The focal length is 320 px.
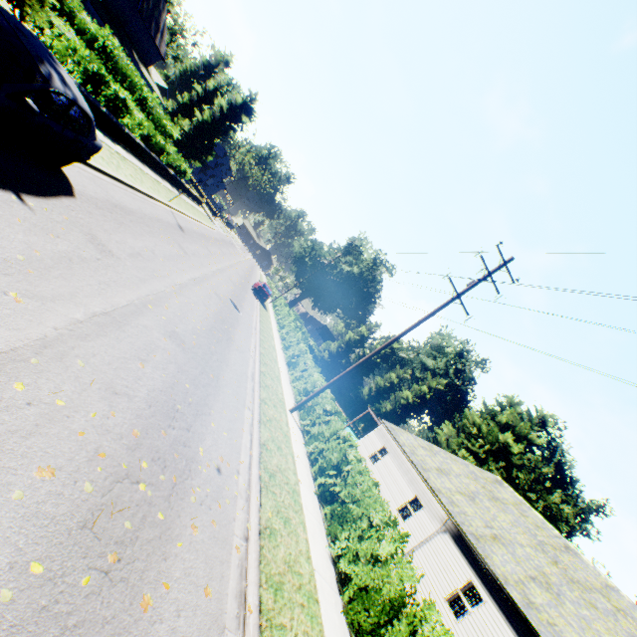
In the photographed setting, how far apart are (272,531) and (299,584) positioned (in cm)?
96

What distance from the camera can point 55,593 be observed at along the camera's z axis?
2.52 metres

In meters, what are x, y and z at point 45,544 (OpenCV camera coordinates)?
(-2.29, 1.89, 2.66)

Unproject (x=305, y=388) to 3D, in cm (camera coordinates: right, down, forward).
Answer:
(-70, 366, 1661)

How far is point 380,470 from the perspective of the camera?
21.7m

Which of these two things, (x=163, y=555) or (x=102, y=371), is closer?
(x=163, y=555)

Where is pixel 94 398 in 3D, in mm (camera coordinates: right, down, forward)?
(-2929, 1046, 4156)

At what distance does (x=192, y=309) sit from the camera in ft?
34.3

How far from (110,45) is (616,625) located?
3979 cm

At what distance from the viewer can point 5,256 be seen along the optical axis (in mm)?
4289

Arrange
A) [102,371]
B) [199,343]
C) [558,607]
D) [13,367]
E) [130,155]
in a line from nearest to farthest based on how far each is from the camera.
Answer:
1. [13,367]
2. [102,371]
3. [199,343]
4. [558,607]
5. [130,155]

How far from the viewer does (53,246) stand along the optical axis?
5.45 m

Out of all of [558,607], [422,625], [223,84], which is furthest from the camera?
[223,84]

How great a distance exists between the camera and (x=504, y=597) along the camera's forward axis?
12750mm

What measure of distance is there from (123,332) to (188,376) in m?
1.79

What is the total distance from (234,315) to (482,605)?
1650 centimetres

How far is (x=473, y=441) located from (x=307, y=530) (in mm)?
46061

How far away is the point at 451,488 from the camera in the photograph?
741 inches

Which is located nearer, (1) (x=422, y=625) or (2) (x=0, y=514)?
(2) (x=0, y=514)

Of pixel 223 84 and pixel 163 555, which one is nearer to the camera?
pixel 163 555

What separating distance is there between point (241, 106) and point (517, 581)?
58.0m

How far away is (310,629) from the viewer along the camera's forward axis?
16.9ft

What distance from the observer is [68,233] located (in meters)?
6.18
